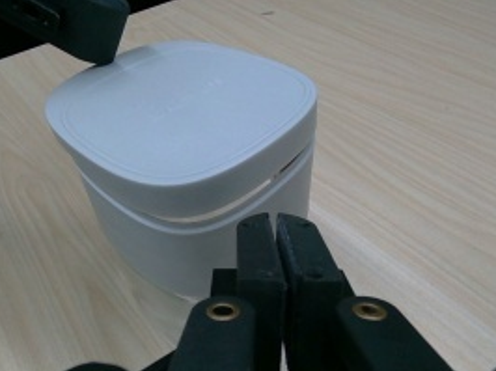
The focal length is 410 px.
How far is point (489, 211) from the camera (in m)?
0.25
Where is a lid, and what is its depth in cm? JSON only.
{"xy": [181, 122], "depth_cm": 12.5}
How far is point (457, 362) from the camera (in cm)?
18.8
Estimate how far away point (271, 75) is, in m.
0.14
